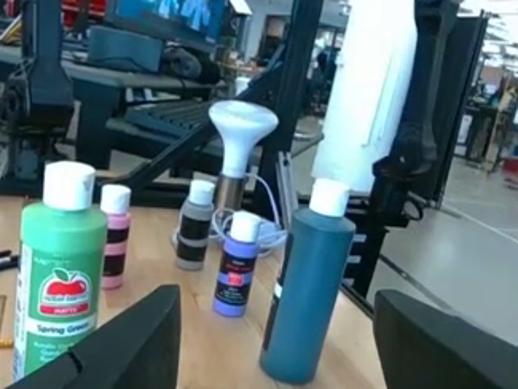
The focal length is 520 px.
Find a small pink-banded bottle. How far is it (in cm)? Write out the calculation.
Position in the image: (117, 195)
Edge pixels: (115, 185), (115, 287)
Span in the image = 287 − 185 = 102 px
Physical span ≈ 10.3 cm
Depth = focal length × physical span ÷ span in the image = 520 × 10.3 ÷ 102 = 52.5 cm
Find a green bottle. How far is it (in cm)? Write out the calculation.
Position in the image: (62, 223)
Edge pixels: (20, 269), (101, 274)
Span in the image = √((101 − 20)² + (274 − 269)²) = 81 px
Physical span ≈ 4.6 cm
Depth = focal length × physical span ÷ span in the image = 520 × 4.6 ÷ 81 = 29.5 cm
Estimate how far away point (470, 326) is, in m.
0.086
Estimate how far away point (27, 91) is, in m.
0.630
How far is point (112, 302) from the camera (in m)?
0.492
